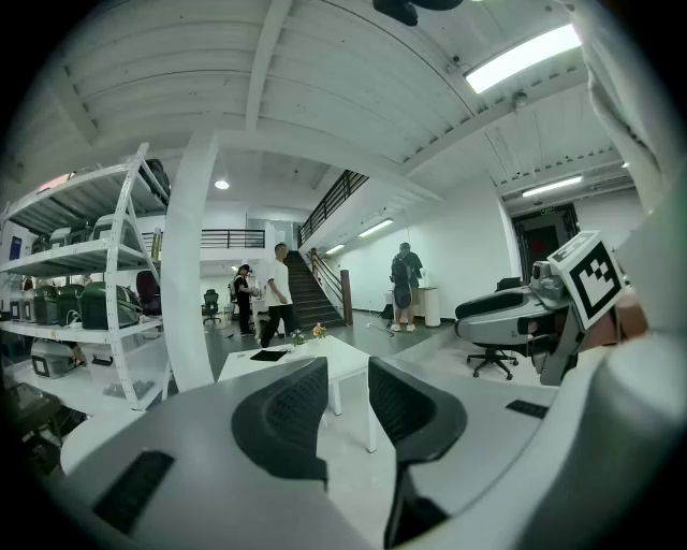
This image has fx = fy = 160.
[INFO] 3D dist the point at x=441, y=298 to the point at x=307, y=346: 2.72 metres
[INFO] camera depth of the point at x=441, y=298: 2.81 metres
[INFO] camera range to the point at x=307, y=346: 1.09 metres
